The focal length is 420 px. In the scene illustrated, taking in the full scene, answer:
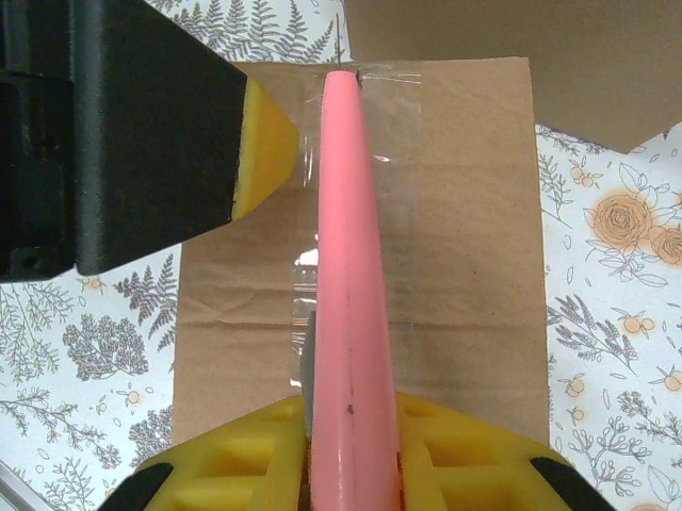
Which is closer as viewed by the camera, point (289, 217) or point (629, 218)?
point (289, 217)

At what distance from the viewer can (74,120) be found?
8.5 cm

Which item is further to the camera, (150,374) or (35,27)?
(150,374)

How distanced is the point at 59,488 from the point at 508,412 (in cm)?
35.0

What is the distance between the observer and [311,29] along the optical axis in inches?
13.69

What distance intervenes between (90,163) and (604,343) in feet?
1.104

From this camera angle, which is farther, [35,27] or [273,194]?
[273,194]

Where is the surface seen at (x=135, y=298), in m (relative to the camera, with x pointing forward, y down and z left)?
(0.331, 0.035, 0.166)

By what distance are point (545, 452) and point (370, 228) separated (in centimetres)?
4.7

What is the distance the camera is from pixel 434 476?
0.202ft

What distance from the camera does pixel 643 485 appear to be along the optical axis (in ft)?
0.947

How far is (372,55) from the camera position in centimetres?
32.4

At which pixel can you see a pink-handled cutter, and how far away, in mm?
(346, 245), 71 mm

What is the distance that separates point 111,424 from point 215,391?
8.98 inches

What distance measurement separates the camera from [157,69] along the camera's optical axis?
8.6 centimetres

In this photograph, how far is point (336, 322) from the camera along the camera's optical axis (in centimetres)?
6.5

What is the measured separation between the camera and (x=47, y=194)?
0.291ft

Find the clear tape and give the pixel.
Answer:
[396,117]

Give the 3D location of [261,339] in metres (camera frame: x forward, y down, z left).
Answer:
(0.155, 0.031, 0.031)
